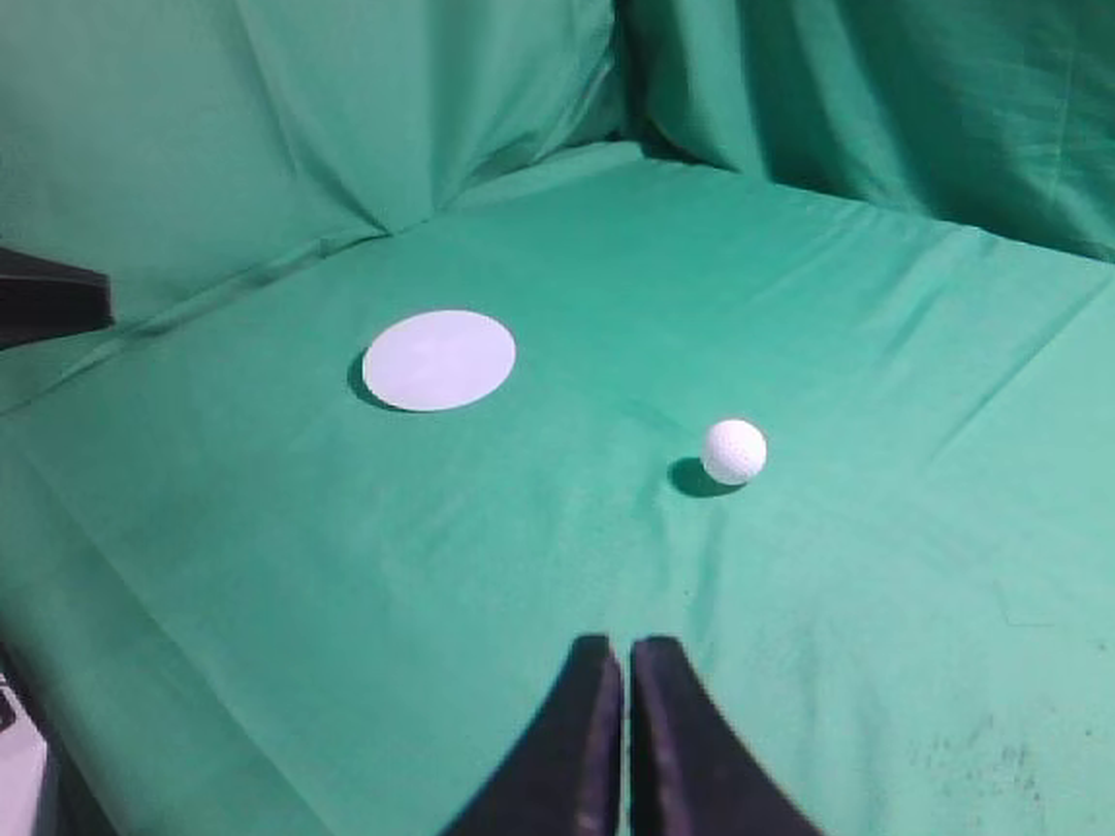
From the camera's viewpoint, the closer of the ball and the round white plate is the ball.
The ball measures 4 centimetres across.
